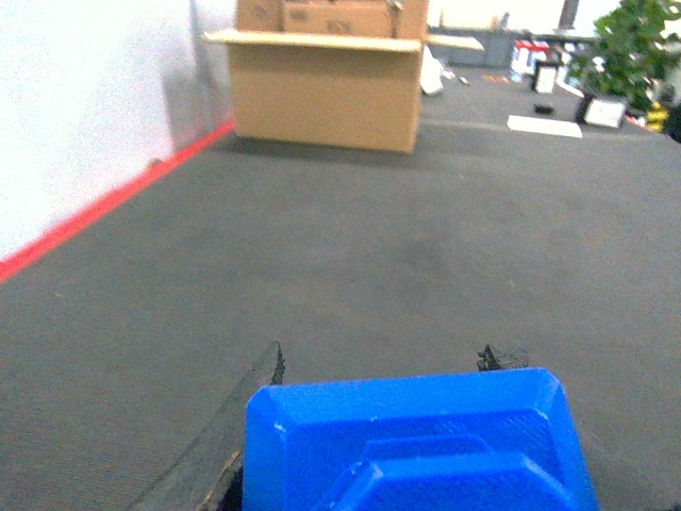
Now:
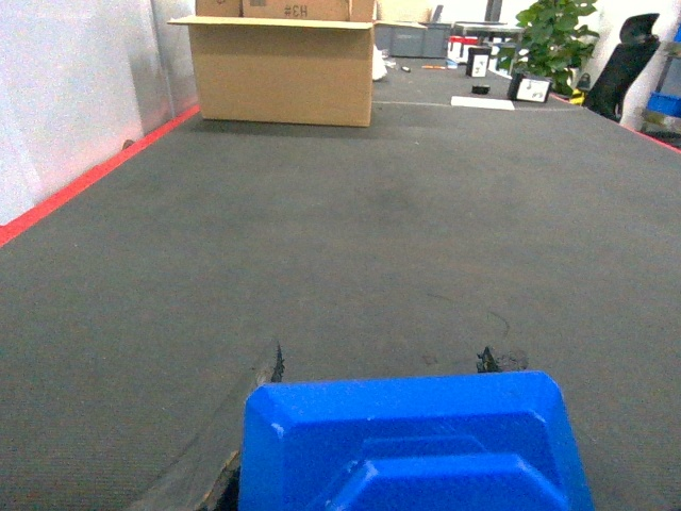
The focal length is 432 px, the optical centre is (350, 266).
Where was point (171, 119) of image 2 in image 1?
[206, 136]
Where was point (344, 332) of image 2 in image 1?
hidden
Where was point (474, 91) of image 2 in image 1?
[537, 110]
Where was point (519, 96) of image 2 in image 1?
[588, 119]
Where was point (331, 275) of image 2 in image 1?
[328, 364]
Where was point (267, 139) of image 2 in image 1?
[298, 166]
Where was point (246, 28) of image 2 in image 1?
[284, 47]
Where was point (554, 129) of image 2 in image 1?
[626, 164]
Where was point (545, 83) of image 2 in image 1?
[619, 106]
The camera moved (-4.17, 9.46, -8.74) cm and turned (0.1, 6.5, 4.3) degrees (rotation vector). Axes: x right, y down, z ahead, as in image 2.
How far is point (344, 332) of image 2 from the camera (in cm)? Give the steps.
In image 1: hidden, so can't triangulate
Depth ≈ 43.8 cm
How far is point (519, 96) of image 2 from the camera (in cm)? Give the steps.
In image 1: (588, 119)
Lens distortion: small
Corrected for the turn = (588, 119) rotated by (-0.1, -6.5, -4.3) degrees = (517, 113)
Shift in y = 113 − 96 = 17 px
Pixels from centre = 113 − 266 = -153 px
Depth = (focal length × move down − pixels from centre × move ahead) / shift = (432 × 9.46 − (-153) × (-8.74)) / 17 = (4086.72 − 1337.22) / 17 = 2749.5 / 17 = 161.7 cm
